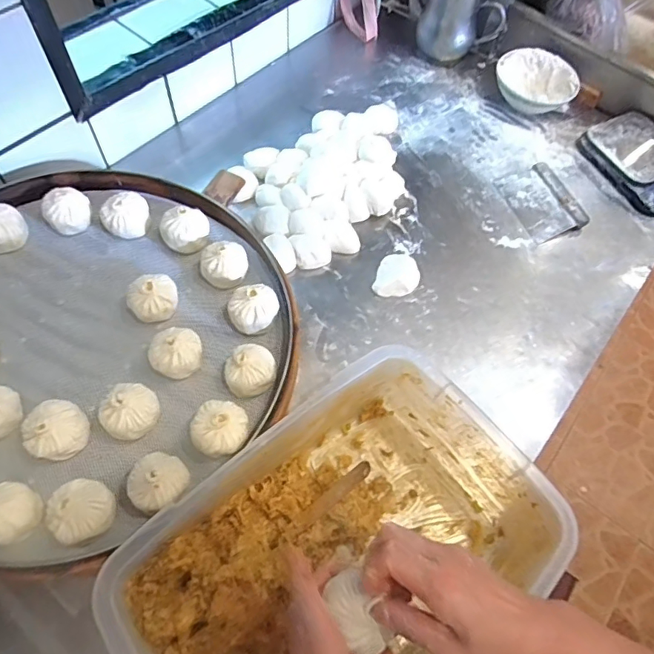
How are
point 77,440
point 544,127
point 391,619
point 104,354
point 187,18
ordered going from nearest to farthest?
1. point 391,619
2. point 77,440
3. point 104,354
4. point 187,18
5. point 544,127

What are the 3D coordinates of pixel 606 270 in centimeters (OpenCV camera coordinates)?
(46.1, -9.3, 79.9)

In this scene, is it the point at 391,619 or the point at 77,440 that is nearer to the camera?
the point at 391,619

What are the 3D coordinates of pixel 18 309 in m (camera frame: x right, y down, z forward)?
(-0.388, -0.022, 0.617)

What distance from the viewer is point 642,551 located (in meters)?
1.331

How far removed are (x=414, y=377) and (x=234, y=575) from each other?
0.278 metres

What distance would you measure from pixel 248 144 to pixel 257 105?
4.07 inches

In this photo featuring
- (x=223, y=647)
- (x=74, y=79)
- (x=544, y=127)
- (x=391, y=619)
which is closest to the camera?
(x=391, y=619)

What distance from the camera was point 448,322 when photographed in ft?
2.383

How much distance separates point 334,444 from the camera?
2.068 feet

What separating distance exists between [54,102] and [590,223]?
2.815ft

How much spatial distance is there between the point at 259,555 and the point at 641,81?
1069 millimetres

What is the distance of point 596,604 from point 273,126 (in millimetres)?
1443

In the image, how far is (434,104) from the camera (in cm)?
95.9

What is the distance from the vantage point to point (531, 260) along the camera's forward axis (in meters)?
0.792

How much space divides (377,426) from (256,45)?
0.775 meters

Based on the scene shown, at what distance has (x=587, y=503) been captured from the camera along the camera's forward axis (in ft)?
4.549

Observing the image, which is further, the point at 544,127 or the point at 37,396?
the point at 544,127

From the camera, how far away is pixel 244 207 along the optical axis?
2.627 ft

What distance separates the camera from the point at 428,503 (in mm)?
602

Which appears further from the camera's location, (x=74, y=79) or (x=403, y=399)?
(x=74, y=79)

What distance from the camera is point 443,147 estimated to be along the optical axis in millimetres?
903

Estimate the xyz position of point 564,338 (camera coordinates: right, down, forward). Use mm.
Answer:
(360, 18, 733)
